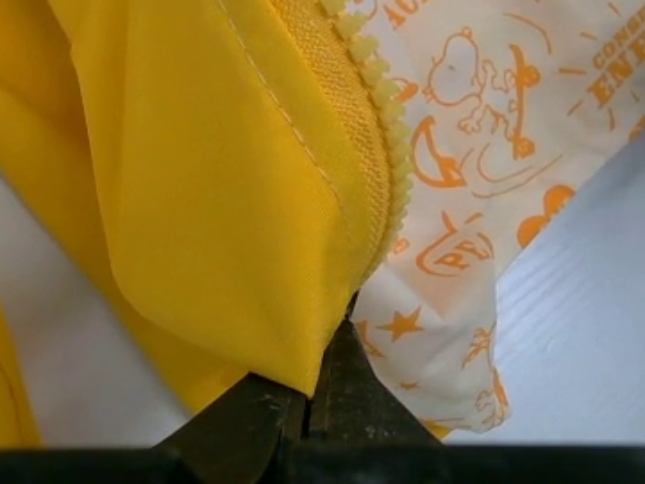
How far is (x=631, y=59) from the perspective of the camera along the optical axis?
288 millimetres

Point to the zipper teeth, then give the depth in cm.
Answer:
[331,13], 9.9 cm

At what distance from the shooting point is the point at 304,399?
0.100m

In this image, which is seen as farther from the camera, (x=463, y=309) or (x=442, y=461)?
(x=463, y=309)

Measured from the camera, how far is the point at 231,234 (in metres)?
0.110

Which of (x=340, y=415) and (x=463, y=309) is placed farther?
(x=463, y=309)

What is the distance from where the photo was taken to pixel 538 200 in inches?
11.06

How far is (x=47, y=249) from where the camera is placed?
0.232 m

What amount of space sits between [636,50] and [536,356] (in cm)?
13.5

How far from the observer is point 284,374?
0.105m

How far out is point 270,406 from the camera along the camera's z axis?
96 mm

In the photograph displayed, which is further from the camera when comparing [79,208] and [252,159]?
[79,208]

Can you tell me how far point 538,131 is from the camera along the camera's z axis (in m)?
0.282

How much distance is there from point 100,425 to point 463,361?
122 mm

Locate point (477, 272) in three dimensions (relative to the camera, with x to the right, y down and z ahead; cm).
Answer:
(5.3, 1.0, 23.6)

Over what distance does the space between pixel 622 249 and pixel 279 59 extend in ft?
0.791

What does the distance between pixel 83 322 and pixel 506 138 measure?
0.172 m

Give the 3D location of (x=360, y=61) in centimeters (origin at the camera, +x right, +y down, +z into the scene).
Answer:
(0.5, -2.6, 10.0)
